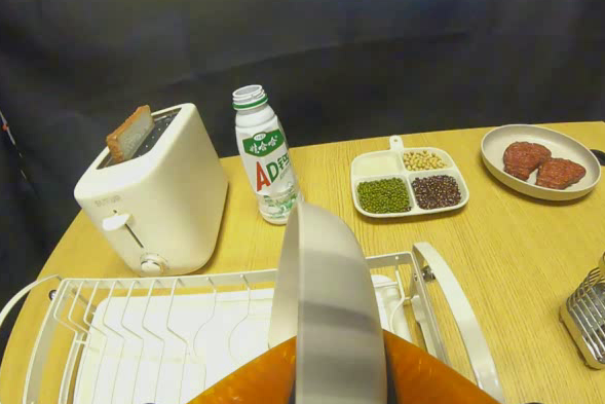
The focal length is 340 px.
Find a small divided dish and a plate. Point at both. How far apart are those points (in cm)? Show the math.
Small divided dish: pixel (376, 167), depth ≈ 50.7 cm
Plate: pixel (514, 133), depth ≈ 51.7 cm
Difference in the image plane ≈ 25.4 cm
Depth difference = 51.7 - 50.7 = 1.0 cm
Straight-line distance = √(difference in the image plane² + depth difference²) = √(25.4² + 1.0²) = 25.4 cm
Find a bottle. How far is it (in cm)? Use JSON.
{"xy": [262, 143], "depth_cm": 36.4}
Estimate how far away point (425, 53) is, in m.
0.62
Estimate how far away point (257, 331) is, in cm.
30.1
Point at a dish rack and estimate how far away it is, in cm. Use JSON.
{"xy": [161, 333], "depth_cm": 30.3}
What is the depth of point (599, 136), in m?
0.52
